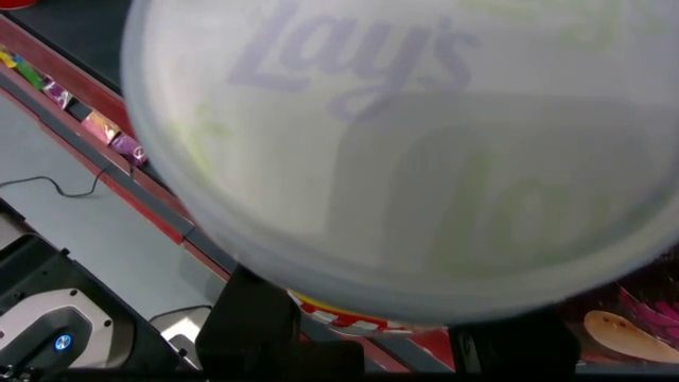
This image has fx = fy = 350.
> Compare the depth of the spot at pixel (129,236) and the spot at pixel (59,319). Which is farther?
spot at pixel (129,236)
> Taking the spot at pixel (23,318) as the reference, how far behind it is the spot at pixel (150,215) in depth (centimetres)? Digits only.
81.4
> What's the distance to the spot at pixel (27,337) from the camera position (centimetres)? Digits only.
37.4
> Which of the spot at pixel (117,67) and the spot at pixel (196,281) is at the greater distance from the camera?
spot at pixel (196,281)
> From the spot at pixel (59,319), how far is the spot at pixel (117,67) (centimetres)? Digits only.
29.4
